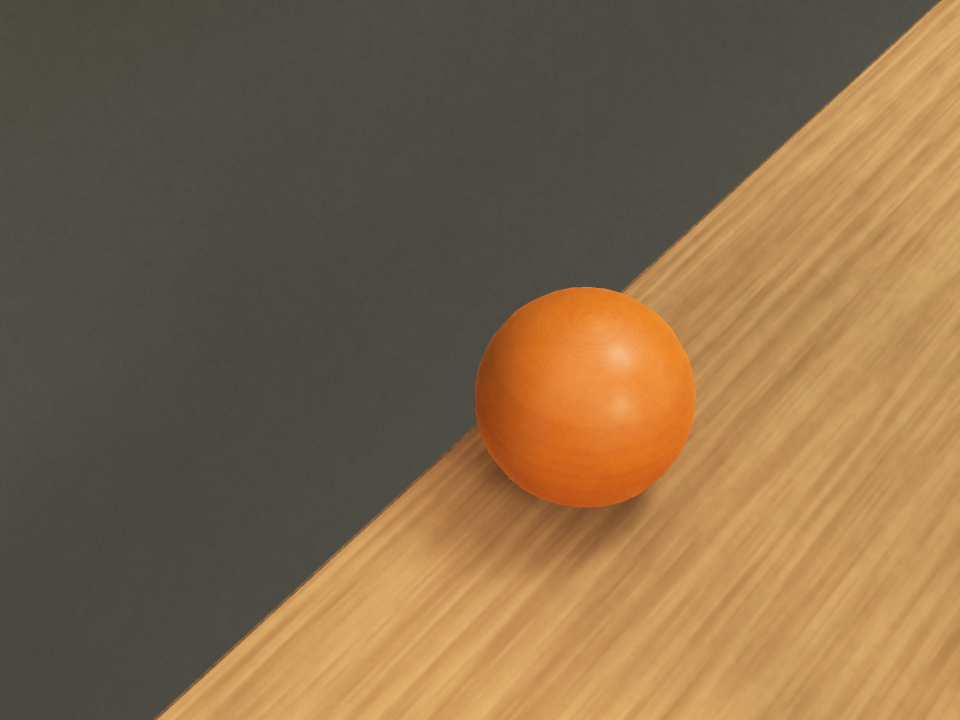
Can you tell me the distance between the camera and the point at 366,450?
0.83m

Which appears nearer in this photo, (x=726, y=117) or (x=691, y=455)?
(x=691, y=455)

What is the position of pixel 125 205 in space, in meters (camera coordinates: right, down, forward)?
(-0.141, -0.061, 0.572)

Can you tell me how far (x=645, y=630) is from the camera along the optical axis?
0.42 m

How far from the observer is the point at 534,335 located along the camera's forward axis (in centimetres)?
41.4

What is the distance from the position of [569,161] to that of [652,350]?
18.48 inches

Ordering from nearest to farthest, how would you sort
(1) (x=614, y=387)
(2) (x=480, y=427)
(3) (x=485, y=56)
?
(1) (x=614, y=387) → (2) (x=480, y=427) → (3) (x=485, y=56)

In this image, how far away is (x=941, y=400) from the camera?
485 mm

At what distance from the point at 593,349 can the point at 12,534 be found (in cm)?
31.8

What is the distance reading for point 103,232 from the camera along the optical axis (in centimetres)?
56.9

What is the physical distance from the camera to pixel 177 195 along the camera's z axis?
1.950 ft

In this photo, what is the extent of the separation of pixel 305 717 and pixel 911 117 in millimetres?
364

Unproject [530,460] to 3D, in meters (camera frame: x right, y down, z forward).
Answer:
(0.015, 0.029, 0.414)

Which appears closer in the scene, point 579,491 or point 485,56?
point 579,491

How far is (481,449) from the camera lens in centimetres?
46.5

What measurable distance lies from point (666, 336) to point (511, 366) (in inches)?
1.84

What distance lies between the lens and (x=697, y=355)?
498mm
